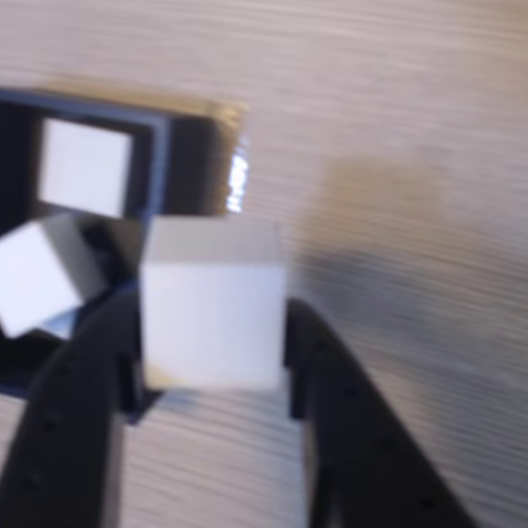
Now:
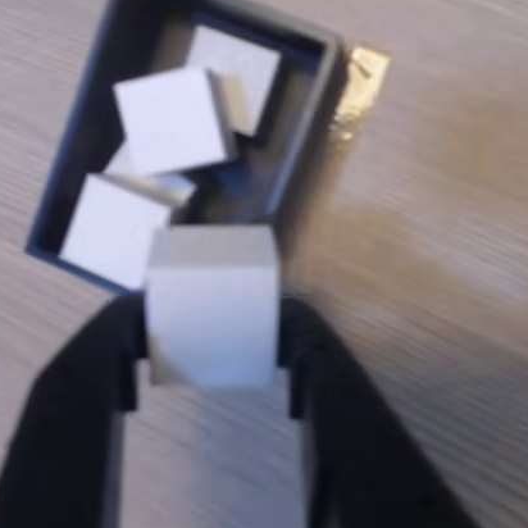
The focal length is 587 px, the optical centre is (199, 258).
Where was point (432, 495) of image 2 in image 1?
on the gripper
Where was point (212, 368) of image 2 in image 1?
moved
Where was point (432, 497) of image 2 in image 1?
on the gripper
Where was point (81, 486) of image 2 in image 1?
on the gripper
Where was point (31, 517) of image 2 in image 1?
on the gripper
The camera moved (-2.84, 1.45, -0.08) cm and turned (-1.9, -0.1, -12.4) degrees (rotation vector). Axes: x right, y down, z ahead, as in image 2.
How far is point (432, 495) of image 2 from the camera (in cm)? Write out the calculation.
In image 1: it moves with the camera, so can't triangulate
Estimated depth ~ 7.3 cm
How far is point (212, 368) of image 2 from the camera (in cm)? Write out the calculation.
In image 1: it moved, so can't triangulate
Estimated depth ~ 12.4 cm
